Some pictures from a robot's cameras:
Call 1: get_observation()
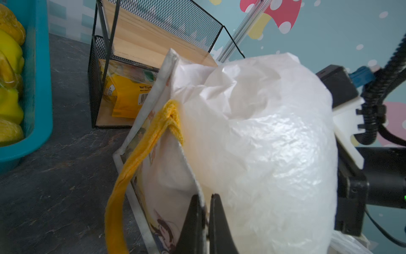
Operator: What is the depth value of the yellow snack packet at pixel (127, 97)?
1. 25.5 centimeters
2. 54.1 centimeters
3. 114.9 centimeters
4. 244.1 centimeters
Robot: 1
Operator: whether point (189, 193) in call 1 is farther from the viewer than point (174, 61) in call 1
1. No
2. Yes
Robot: 1
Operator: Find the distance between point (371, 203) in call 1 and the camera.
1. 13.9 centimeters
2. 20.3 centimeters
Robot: 1
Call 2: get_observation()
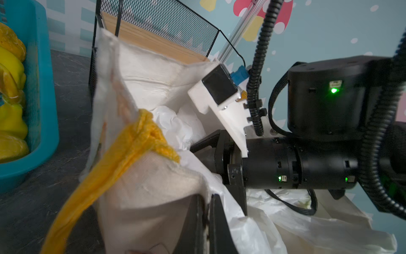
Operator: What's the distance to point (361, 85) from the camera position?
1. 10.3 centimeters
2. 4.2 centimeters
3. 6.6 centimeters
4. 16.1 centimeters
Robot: 1
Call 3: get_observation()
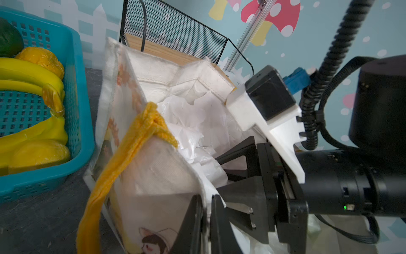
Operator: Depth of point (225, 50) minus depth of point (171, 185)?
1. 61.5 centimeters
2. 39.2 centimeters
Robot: 1
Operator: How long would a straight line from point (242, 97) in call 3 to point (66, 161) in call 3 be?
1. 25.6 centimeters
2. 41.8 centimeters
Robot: 1
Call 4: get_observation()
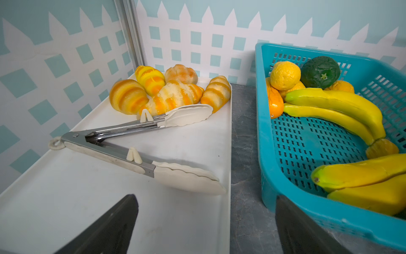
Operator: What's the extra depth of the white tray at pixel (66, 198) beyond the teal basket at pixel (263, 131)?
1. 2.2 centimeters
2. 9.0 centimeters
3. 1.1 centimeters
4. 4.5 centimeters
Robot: 4
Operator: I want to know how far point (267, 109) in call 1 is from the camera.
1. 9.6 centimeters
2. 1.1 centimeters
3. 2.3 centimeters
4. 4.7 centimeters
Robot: 1
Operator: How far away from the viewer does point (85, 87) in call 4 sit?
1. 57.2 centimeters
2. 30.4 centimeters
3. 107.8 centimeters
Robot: 2
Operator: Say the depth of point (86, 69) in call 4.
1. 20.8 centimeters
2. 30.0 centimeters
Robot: 2
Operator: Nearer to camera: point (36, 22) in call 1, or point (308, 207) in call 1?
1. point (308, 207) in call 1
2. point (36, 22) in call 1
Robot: 1
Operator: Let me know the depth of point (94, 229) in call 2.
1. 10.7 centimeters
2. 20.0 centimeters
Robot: 2
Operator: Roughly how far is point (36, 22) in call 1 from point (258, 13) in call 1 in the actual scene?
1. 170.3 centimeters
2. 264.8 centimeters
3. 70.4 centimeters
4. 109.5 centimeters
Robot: 3
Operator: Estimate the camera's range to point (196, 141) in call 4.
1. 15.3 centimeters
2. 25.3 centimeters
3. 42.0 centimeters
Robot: 2
